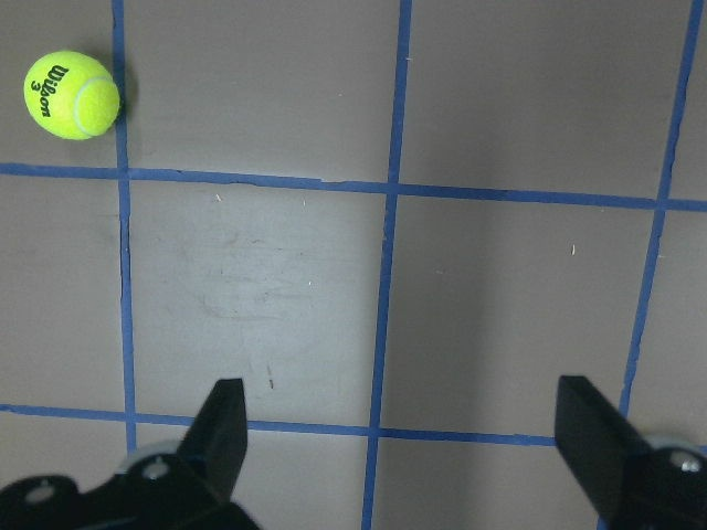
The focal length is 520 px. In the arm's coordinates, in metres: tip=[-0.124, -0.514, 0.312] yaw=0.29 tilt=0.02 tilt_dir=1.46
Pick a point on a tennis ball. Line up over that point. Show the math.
Tennis ball: at (72, 95)
Going straight down, the gripper lands at: (380, 242)
Error right in the image ≈ -0.229 m
Error up in the image ≈ 0.123 m
Image right, in the arm's axes = (cos(yaw), sin(yaw)) = (cos(0.29), sin(0.29)) = (0.958, 0.286)
Image up, in the arm's axes = (-sin(yaw), cos(yaw)) = (-0.286, 0.958)
Move = error right × image right + error up × image up = -0.229 × (0.958, 0.286) + 0.123 × (-0.286, 0.958) = (-0.255, 0.052) m
Target = tip + move = (-0.124, -0.514) + (-0.255, 0.052) = (-0.379, -0.462) m
Length of the move = √((-0.255)² + 0.052²) = 0.260 m
Already lined up (within 0.02 m)? 0.260 ≥ 0.02, so no
